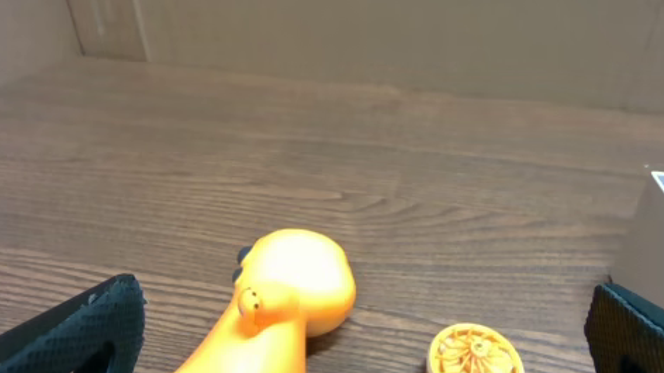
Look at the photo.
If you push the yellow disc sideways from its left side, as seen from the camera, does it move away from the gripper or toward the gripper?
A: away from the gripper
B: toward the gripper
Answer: A
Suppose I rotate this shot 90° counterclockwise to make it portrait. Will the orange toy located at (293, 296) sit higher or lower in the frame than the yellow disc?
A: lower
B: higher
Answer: A
